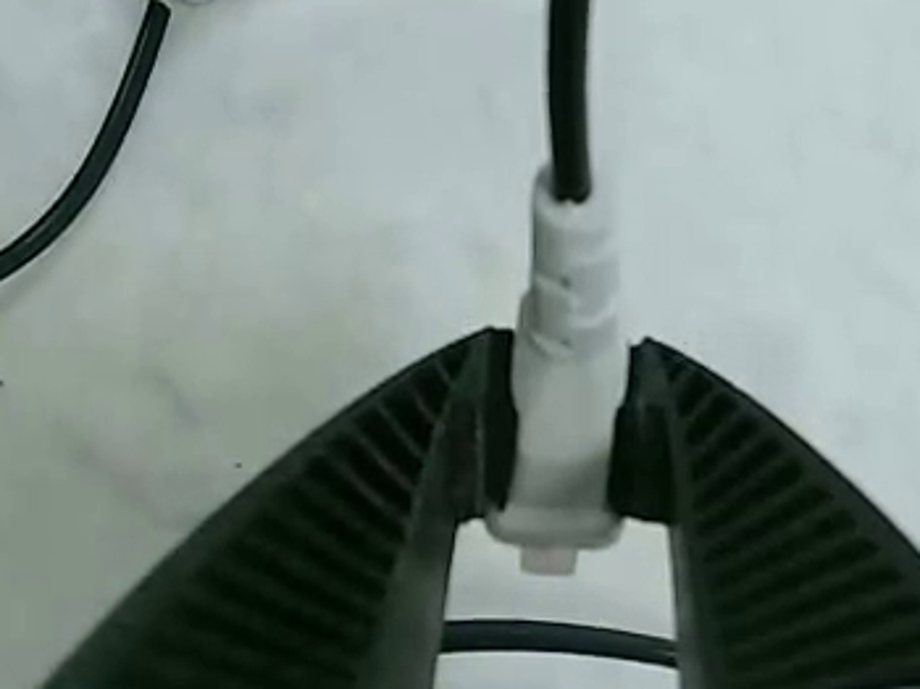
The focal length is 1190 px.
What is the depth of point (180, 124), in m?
0.228
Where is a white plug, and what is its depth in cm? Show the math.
Pixel: (566, 348)
Edge pixels: (514, 368), (626, 384)
Apparent span = √((626 − 514)² + (384 − 368)²) = 113 px
Real span ≈ 1.2 cm
Distance from the camera = focal length × real span / apparent span = 1190 × 1.2 / 113 = 12.6 cm
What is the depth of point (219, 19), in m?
0.234
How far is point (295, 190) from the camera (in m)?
0.222
